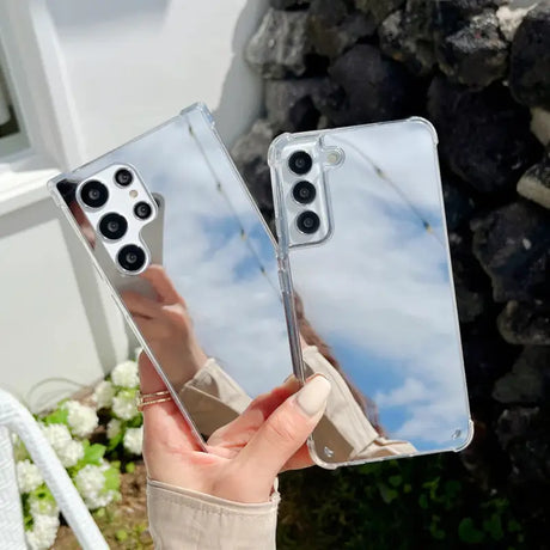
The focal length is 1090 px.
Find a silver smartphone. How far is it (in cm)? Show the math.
Position in the image: (372, 288)
Opposite edges: (346, 128), (398, 456)
Span in pixels = sqrt((398 - 346)^2 + (456 - 128)^2) = 332 px
True span ≈ 15.7 cm
Distance from the camera = focal length * true span / span in pixels = 1090 * 15.7 / 332 = 51.5 cm
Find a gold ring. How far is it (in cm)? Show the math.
Position in the image: (152, 398)
Opposite edges: (138, 403), (170, 395)
Span in pixels = sqrt((170 - 138)^2 + (403 - 395)^2) = 33 px
True span ≈ 1.6 cm
Distance from the camera = focal length * true span / span in pixels = 1090 * 1.6 / 33 = 52.8 cm
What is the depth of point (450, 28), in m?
0.65
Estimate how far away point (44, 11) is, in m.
0.71
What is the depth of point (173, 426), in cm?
52.2
